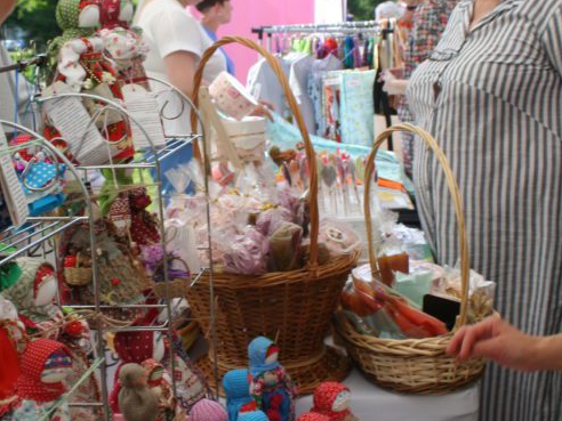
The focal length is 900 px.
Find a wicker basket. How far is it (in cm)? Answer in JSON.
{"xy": [274, 292], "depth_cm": 114.3}
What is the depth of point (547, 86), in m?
1.45
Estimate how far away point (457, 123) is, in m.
1.51
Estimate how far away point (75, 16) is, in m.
1.19
